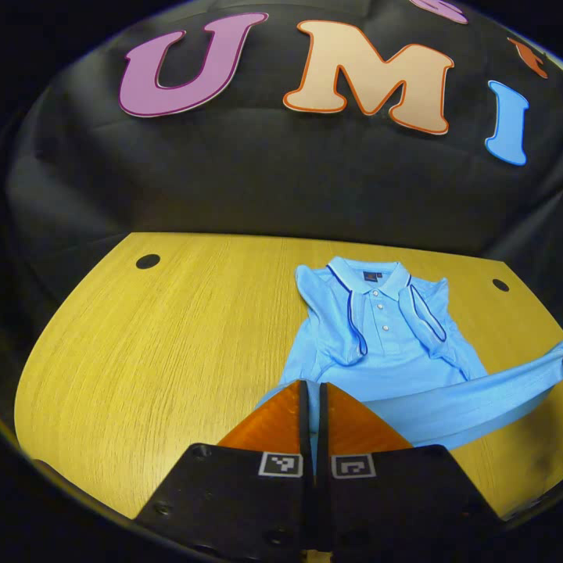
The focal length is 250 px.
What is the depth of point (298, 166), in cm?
42.2
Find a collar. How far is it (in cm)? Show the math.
Location: (344, 267)
Endpoints: (334, 275), (410, 282)
Span in the image = sqrt((410 - 334)**2 + (282 - 275)**2) = 76 px
True span ~ 14.1 cm
Distance from the camera = focal length * true span / span in the image = 250 * 14.1 / 76 = 46.4 cm
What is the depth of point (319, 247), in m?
0.534
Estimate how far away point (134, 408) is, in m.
0.195
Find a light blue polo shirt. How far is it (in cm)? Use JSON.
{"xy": [382, 346], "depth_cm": 32.2}
